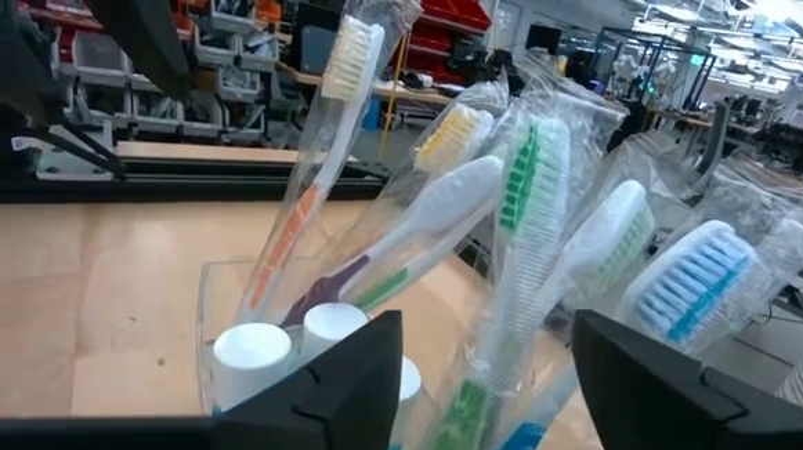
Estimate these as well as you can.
Question: in the photo, which way should the gripper shift sideways to get out of the way of the brush at <677, 294>?
Answer: left

Question: With the toothbrush at <456, 193> as the goal, is the required motion of the brush at <677, 294> to the left or to the right in the image?
Answer: left

Question: Which direction in the image, down or up, should the brush at <677, 294> be moved toward the toothbrush at <456, 193>?
Answer: up

